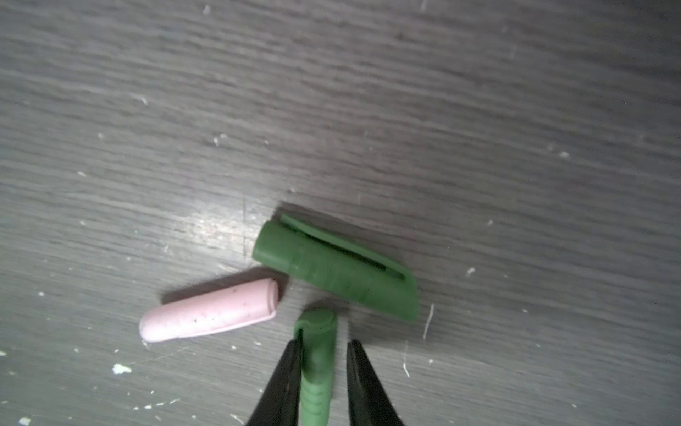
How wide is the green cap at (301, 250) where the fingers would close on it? Probably around 1.7 centimeters.
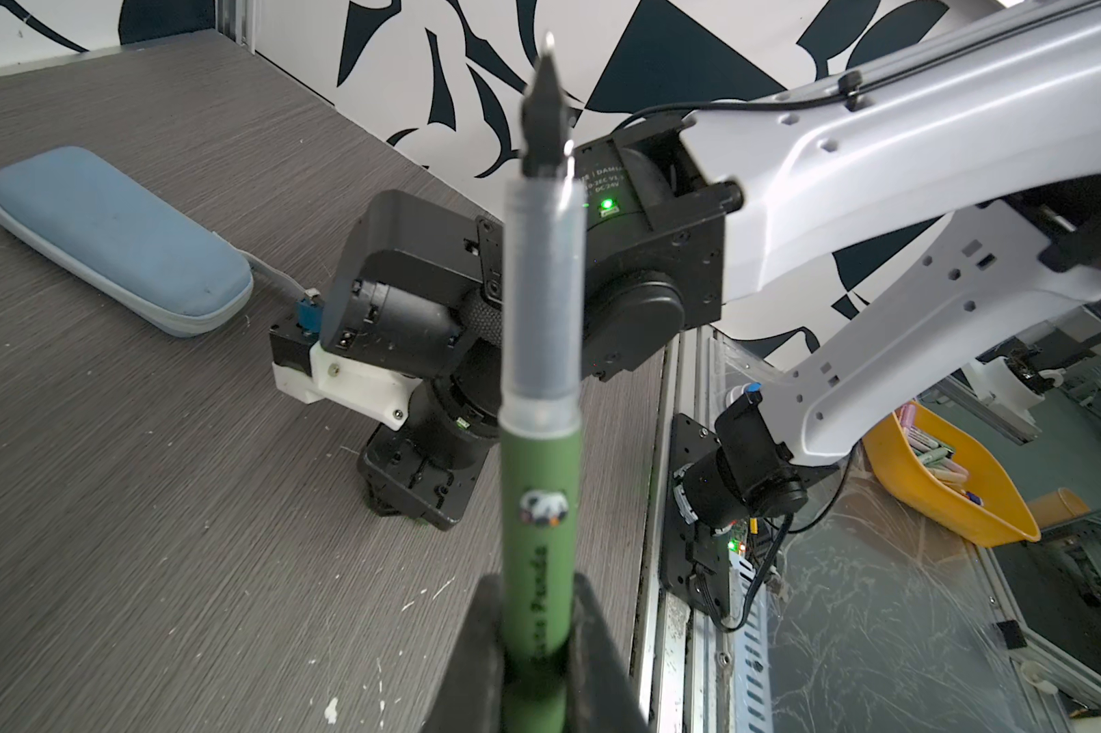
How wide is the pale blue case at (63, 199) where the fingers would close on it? Probably around 8.0 centimeters.
